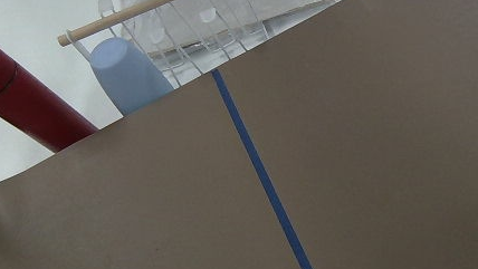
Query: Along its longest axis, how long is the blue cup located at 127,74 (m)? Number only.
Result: 0.094
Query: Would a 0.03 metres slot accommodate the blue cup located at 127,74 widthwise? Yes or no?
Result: No
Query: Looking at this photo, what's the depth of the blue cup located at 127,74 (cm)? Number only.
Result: 64.6
